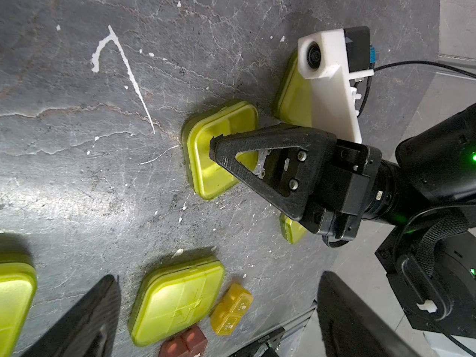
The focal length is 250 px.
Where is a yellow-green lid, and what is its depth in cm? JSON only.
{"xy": [178, 290], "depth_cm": 23.4}
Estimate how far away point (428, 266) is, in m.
0.20
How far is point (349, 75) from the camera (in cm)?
18.8
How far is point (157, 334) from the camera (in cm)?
24.0
